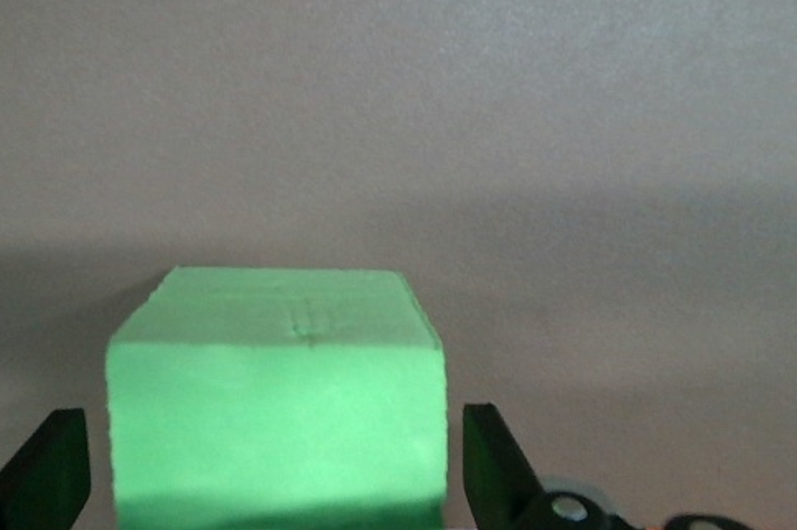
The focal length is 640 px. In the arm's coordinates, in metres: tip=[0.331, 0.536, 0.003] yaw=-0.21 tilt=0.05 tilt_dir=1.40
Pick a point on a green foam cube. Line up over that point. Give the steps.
Green foam cube: pixel (275, 420)
Spot straight below the gripper: (277, 413)
Gap right in the image: about 0.003 m
Gap up in the image: about 0.024 m
Image right, in the arm's axes = (cos(yaw), sin(yaw)) = (cos(-0.21), sin(-0.21)) = (0.978, -0.208)
Image up, in the arm's axes = (-sin(yaw), cos(yaw)) = (0.208, 0.978)
Move = gap right * image right + gap up * image up = 0.003 * (0.978, -0.208) + 0.024 * (0.208, 0.978) = (0.008, 0.023) m
Goal = tip + move = (0.331, 0.536) + (0.008, 0.023) = (0.339, 0.559) m
Distance to move = sqrt(0.008^2 + 0.023^2) = 0.024 m
Lined up already (within 0.02 m)? 0.024 >= 0.02, so no
